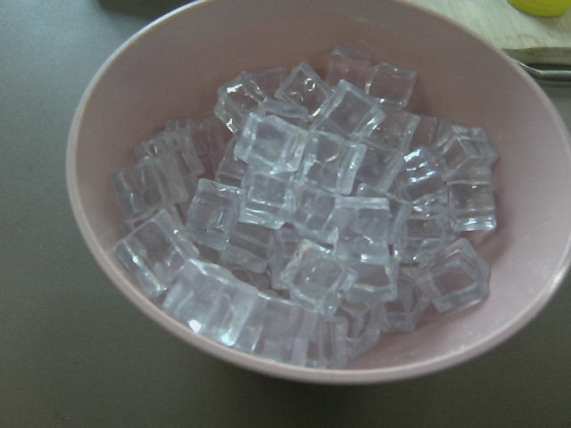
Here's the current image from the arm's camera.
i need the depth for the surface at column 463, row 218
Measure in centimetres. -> The depth at the surface at column 463, row 218 is 20.0 cm.
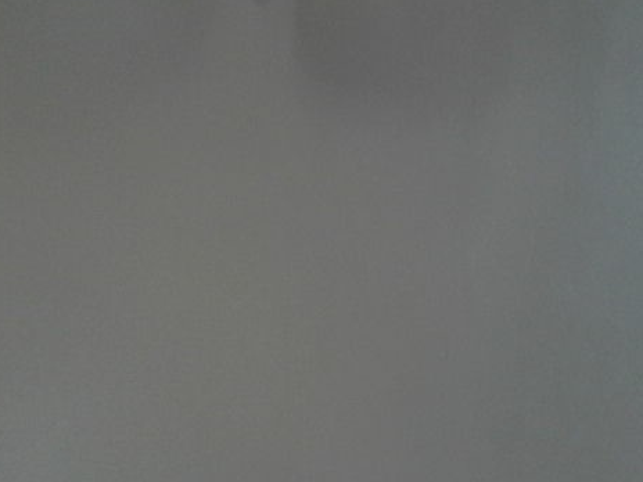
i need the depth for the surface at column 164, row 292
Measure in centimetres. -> The depth at the surface at column 164, row 292 is 31.8 cm.
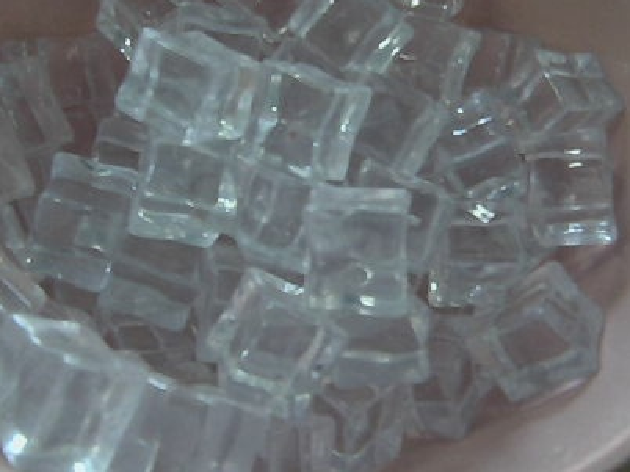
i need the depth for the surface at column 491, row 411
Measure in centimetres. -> The depth at the surface at column 491, row 411 is 17.8 cm.
